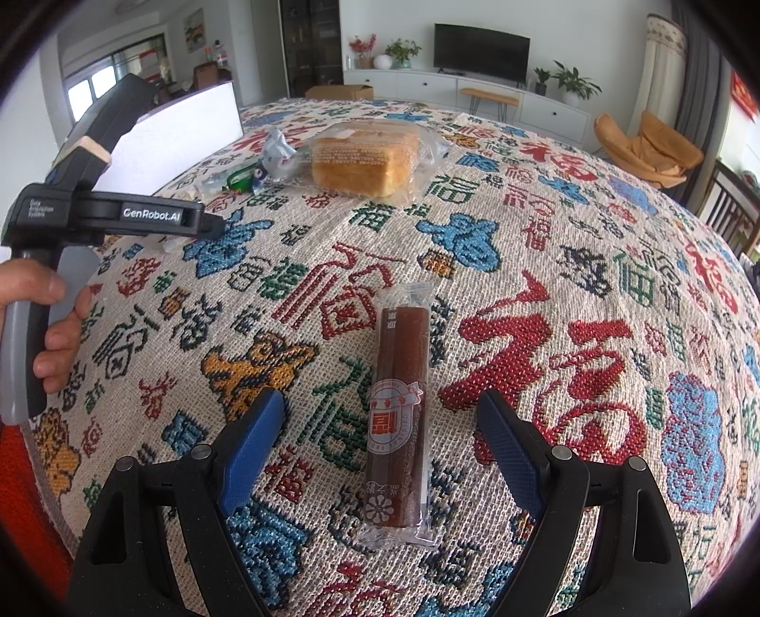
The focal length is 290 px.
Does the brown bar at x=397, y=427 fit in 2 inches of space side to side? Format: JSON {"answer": true}
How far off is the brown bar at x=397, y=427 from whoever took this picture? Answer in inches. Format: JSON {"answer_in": 3.8}
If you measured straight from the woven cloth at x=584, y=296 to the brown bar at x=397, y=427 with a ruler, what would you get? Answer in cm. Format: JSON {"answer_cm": 14.6}
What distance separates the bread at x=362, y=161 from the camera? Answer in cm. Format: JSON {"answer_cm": 18.6}
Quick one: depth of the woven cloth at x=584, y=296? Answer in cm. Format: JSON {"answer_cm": 15.2}
